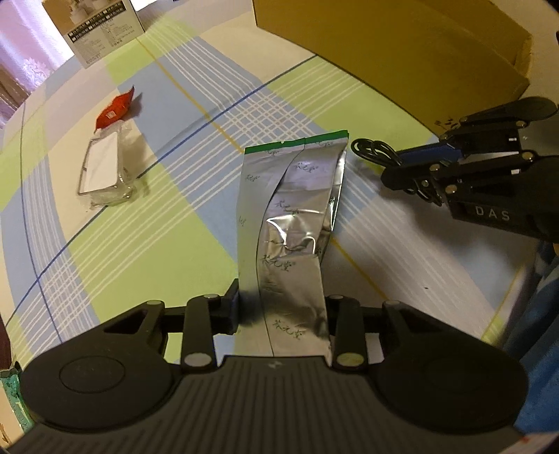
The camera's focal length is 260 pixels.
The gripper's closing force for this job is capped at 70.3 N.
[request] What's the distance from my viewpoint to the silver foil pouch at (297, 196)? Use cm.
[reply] 12 cm.
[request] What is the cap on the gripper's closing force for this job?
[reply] The closing force is capped at 70.3 N.
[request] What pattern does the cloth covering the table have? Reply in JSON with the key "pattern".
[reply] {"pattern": "striped"}
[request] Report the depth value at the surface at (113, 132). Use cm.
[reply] 22 cm.
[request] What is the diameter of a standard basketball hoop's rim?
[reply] 18 inches (about 46 cm)
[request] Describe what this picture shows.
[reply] A black gripper holds a silver foil pouch over a striped tablecloth, with a second black gripper, a cardboard box and a few small items around it.
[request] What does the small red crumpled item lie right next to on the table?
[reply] A small clear and white packet
